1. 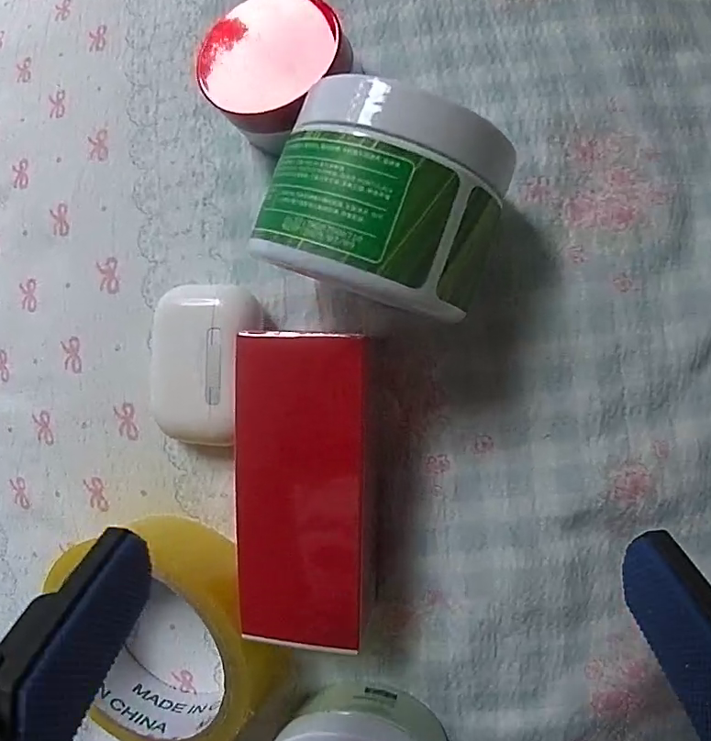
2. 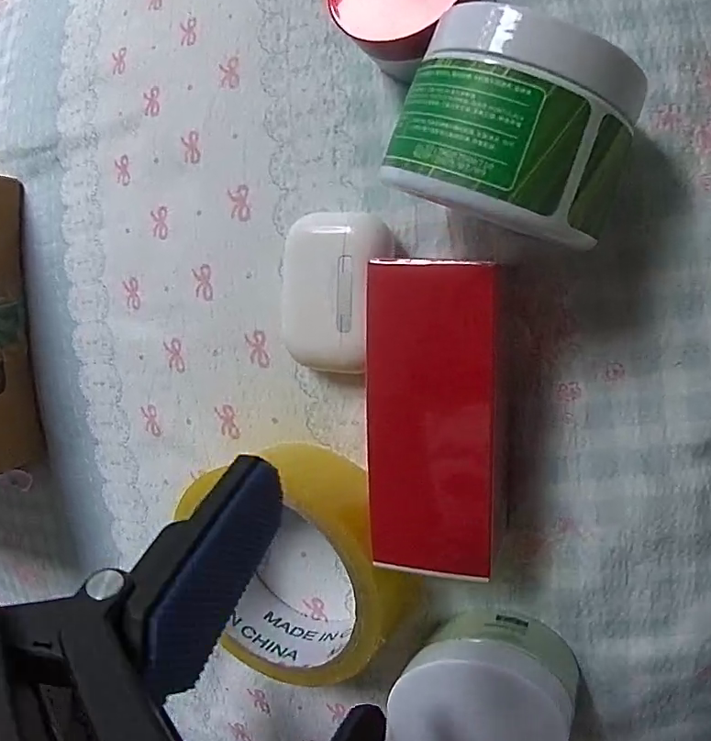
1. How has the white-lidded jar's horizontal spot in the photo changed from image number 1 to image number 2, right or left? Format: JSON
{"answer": "right"}
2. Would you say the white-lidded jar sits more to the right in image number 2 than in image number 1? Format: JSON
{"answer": "yes"}
